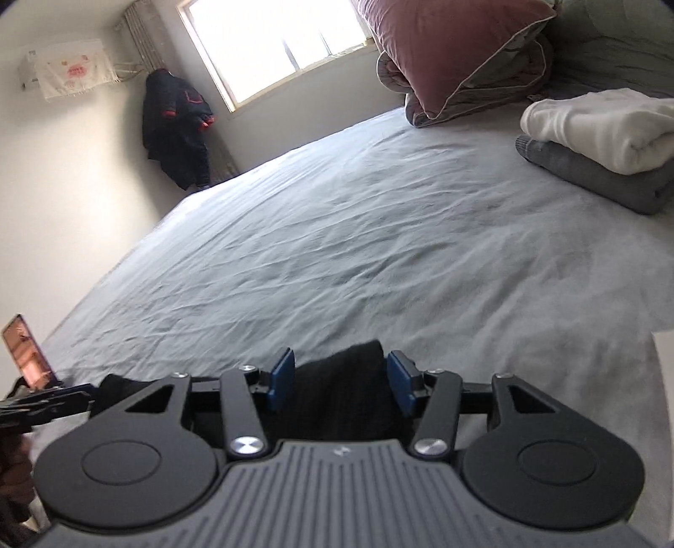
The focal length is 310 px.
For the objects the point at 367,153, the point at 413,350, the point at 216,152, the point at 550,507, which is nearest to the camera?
the point at 550,507

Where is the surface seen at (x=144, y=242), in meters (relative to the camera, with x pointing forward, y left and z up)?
(1.342, 0.977, 0.188)

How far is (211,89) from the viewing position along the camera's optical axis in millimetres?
2212

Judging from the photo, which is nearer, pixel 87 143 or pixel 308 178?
pixel 308 178

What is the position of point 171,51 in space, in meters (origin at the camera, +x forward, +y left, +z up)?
(1.964, 1.525, 2.075)

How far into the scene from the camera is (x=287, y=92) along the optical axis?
2185 mm

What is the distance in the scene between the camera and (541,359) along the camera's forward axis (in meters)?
0.15

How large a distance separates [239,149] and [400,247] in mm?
2649

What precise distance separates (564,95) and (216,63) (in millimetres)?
2757

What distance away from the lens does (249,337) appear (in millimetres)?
302

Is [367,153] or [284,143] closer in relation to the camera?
[367,153]

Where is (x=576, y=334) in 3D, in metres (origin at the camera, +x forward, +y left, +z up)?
(0.146, -0.142, -0.033)

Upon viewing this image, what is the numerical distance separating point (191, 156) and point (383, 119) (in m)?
1.75

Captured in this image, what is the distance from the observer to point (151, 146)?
6.861ft

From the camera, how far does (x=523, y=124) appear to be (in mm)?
280

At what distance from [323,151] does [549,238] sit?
944 mm

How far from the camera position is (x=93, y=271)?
161.0 cm

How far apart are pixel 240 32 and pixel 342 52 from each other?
0.94 metres

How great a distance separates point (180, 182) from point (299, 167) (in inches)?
70.08

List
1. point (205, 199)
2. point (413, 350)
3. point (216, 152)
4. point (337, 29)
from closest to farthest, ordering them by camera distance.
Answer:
point (413, 350), point (205, 199), point (337, 29), point (216, 152)

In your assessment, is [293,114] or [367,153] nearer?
[367,153]

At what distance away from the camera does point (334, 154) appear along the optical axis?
92.4 cm

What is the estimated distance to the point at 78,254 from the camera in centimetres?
152.3
